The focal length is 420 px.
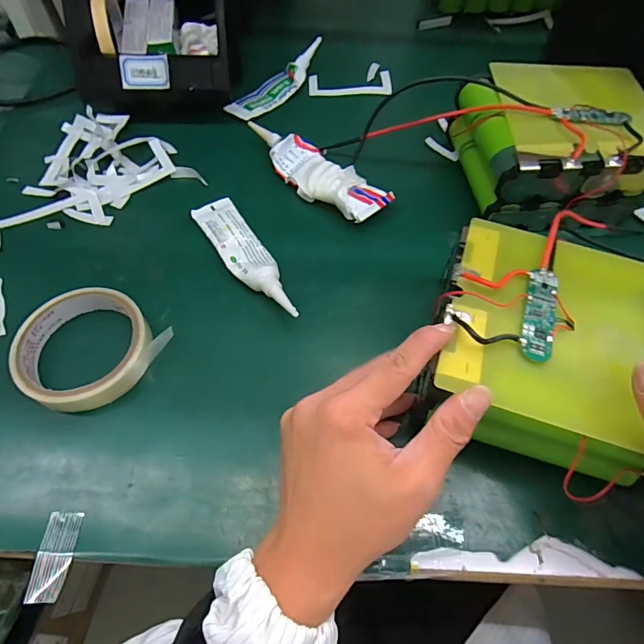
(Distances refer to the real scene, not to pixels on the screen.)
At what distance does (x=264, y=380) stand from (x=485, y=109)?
30.8 cm

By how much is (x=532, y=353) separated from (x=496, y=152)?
0.198 m

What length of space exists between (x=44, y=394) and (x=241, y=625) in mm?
198

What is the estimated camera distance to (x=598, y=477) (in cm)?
25.9

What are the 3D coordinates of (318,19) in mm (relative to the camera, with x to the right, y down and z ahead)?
(-6, -459, 640)

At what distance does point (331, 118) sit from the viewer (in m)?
0.473

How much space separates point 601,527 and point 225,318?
0.290m

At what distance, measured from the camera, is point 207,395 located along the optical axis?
0.303 meters

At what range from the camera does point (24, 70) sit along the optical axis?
0.526 meters

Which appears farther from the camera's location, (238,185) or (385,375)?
(238,185)

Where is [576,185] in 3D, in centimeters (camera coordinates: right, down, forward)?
(20.8, -11.2, 34.5)

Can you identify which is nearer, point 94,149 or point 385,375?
point 385,375

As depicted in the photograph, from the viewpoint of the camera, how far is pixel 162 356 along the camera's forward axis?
0.320 metres

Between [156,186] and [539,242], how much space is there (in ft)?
1.131

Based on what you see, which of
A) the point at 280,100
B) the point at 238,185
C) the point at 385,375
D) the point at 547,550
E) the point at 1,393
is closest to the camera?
the point at 385,375

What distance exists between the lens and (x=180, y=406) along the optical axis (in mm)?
300

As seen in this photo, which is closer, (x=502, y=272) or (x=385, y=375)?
(x=385, y=375)

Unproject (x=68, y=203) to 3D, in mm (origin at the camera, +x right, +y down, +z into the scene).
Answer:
(-238, -111, 395)

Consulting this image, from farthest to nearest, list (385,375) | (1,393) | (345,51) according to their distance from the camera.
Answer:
(345,51) > (1,393) > (385,375)

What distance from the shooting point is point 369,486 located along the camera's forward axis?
197 mm

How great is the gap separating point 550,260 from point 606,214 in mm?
164

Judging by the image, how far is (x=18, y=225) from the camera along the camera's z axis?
0.385 metres

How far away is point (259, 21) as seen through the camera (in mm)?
579
